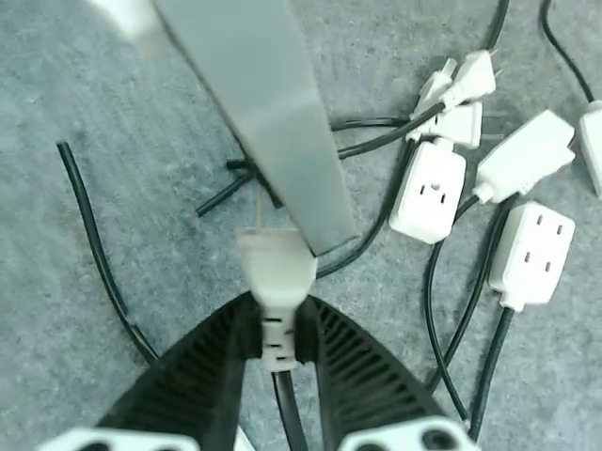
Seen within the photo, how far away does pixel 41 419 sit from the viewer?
0.631 ft

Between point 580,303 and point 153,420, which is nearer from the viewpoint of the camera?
point 153,420

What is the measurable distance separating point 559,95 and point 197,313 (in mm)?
259

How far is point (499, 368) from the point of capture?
0.732 feet

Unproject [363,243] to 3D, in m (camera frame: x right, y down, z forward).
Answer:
(0.028, 0.010, 0.230)

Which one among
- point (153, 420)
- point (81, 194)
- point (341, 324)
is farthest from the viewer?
point (81, 194)

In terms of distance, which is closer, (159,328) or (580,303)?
(159,328)

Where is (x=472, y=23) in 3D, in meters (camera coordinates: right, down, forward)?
(0.105, -0.132, 0.278)

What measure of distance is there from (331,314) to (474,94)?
0.572 ft

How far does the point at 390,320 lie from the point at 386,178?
79 millimetres

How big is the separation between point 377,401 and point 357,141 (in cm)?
18.1

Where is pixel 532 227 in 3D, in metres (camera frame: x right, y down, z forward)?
(0.117, 0.001, 0.225)

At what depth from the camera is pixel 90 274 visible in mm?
211

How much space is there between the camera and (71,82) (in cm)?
23.4

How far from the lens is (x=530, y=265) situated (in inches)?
8.64

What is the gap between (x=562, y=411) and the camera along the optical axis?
0.221 m

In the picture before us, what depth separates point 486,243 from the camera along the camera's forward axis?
0.240m

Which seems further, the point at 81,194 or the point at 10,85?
the point at 10,85

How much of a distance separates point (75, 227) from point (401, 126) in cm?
17.3

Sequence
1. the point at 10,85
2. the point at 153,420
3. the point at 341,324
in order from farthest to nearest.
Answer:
the point at 10,85 → the point at 341,324 → the point at 153,420

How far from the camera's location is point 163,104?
0.776 ft

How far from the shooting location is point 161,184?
0.226 meters

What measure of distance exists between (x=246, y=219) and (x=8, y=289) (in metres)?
0.119
